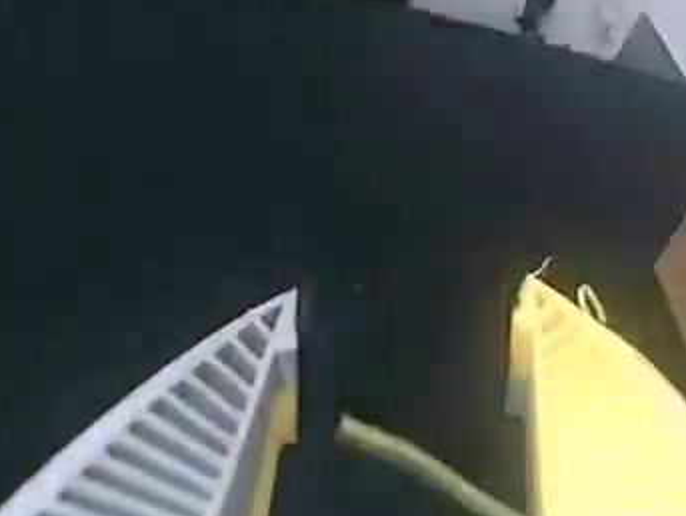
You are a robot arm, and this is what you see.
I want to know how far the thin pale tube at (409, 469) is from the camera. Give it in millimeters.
~296 mm
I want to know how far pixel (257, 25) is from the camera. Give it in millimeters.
~470 mm
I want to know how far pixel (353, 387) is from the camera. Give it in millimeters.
~315 mm
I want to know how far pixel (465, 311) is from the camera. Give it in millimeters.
~355 mm
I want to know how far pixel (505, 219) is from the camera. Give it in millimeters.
~406 mm
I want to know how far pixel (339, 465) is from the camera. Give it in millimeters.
~291 mm
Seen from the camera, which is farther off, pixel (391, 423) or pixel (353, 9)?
pixel (353, 9)
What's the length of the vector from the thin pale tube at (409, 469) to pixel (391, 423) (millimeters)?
~18 mm
